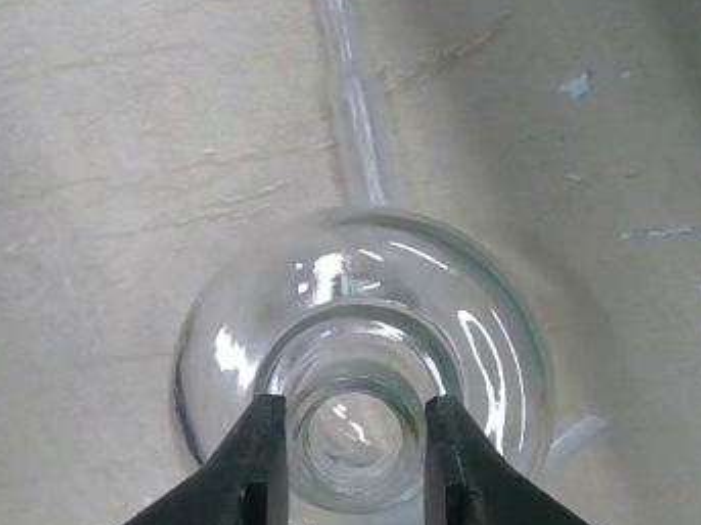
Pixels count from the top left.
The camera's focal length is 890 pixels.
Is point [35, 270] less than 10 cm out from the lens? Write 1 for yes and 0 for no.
0
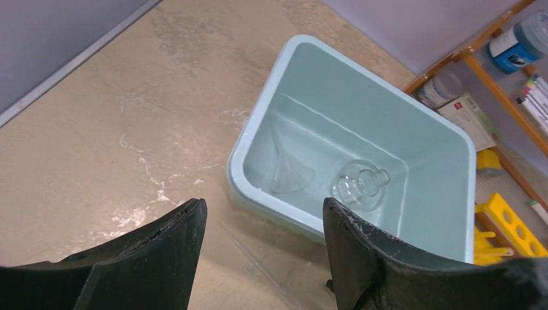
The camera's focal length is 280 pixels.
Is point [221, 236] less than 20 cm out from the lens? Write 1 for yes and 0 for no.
0
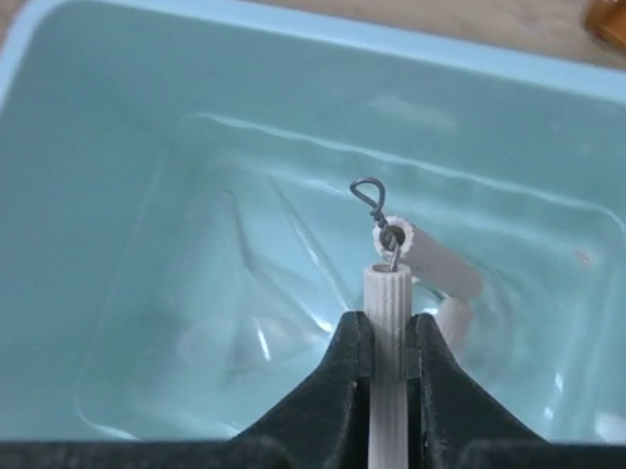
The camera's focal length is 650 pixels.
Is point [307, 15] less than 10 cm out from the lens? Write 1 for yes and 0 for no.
0
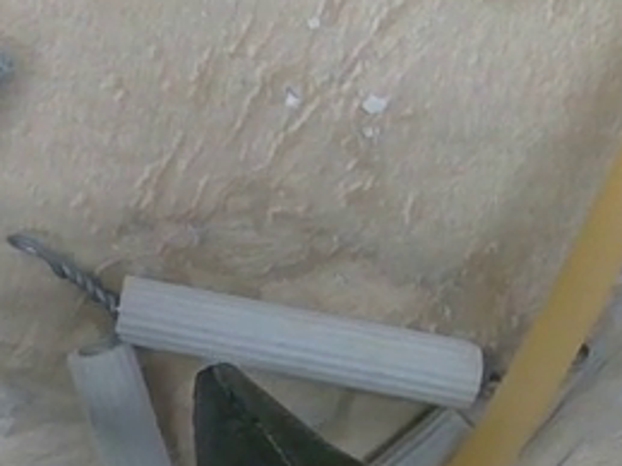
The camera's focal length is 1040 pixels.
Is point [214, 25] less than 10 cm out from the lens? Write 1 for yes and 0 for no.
0
